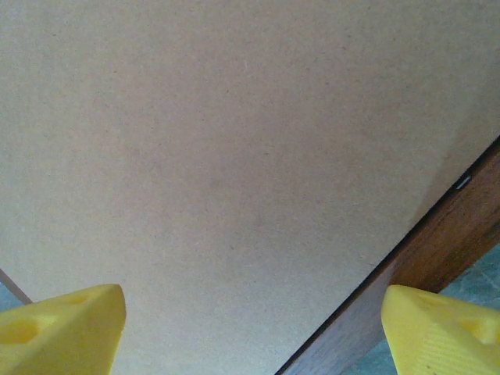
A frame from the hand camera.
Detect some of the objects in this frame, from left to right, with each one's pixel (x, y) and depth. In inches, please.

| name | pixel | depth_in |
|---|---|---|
| brown wooden picture frame | [10, 285] | 9.9 |
| brown wooden picture frame | [464, 224] | 3.2 |

